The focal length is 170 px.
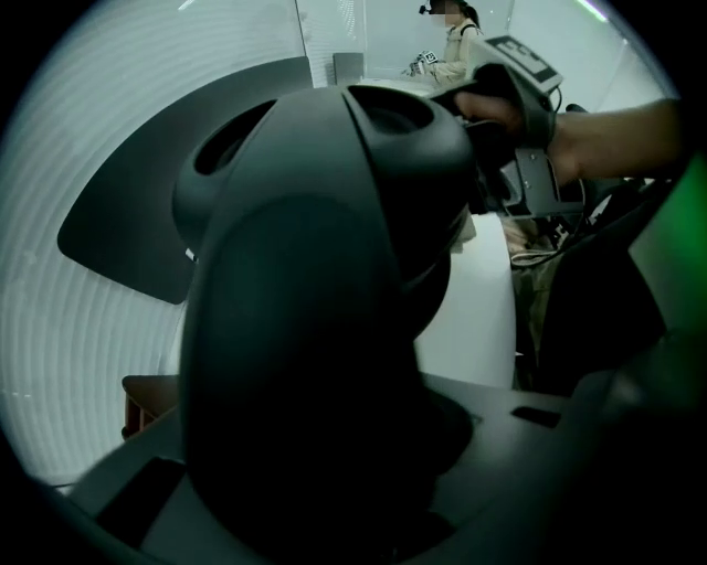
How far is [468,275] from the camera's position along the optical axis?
0.24m

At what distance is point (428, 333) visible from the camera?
0.22 meters

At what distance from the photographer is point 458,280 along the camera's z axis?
0.790 ft

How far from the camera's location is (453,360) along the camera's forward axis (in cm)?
20.7

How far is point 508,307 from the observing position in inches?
8.89

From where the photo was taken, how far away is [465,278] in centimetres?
24.2

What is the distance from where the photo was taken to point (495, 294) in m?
0.23

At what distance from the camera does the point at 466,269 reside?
9.70 inches
